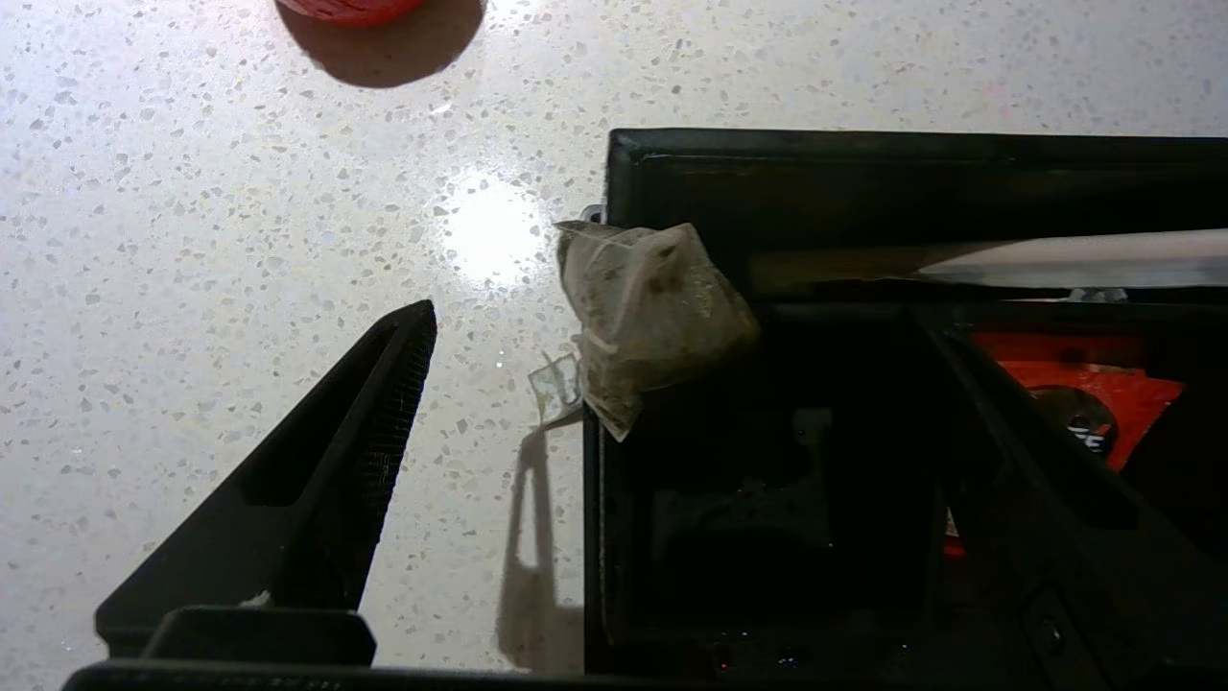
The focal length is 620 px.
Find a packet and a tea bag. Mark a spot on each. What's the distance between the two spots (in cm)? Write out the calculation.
Packet: pixel (1081, 401), depth ≈ 16.8 cm
Tea bag: pixel (649, 316), depth ≈ 10.9 cm
Gap in the image plane ≈ 12.3 cm
Depth gap = 16.8 − 10.9 = 5.9 cm
Straight-line distance = √(gap in the image plane² + depth gap²) = √(12.3² + 5.9²) = 13.6 cm
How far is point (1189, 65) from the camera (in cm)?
23.4
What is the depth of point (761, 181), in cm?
14.0
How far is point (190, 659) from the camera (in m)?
0.054
